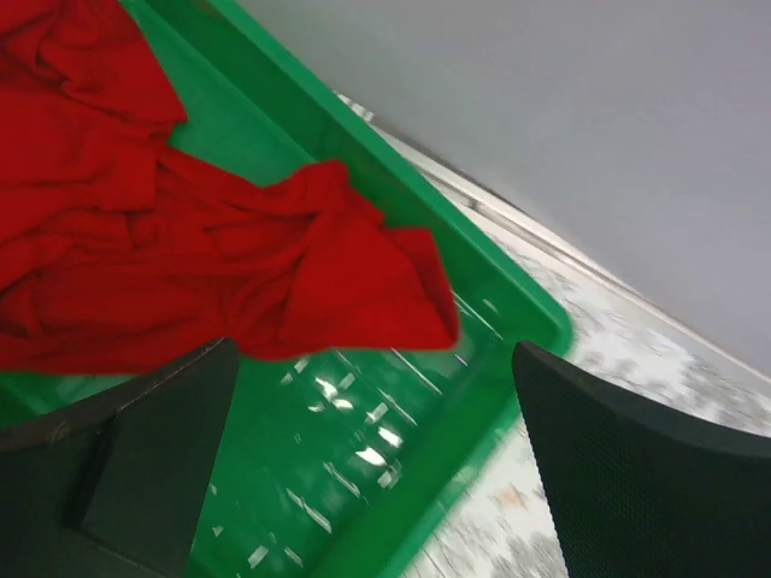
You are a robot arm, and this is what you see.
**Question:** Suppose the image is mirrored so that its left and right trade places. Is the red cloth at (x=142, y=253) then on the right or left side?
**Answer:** Right.

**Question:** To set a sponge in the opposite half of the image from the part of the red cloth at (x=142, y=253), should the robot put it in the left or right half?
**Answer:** Right.

